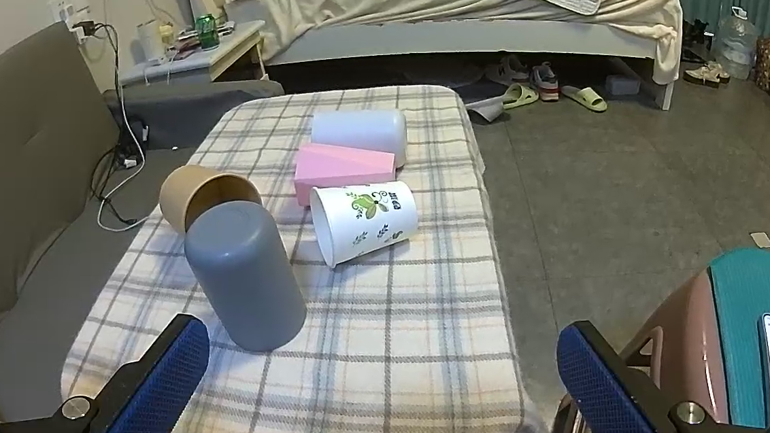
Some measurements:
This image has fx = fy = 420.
Q1. If a spotlight sweeping sideways lit the white cup @ (356,219) first and then the grey-blue cup @ (235,253), which way was it moving, left or right?
A1. left

Q2. For the longest reach from an image edge to the grey-blue cup @ (235,253), should the arm enter from the right or left edge?
A2. right

